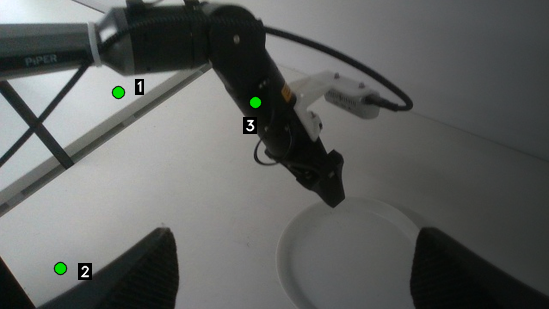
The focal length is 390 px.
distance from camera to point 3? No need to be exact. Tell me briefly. Depth: 375 millimeters.
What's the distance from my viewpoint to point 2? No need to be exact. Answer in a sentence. I'd estimate 558 millimeters.
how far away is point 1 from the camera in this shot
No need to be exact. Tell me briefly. 845 millimeters.
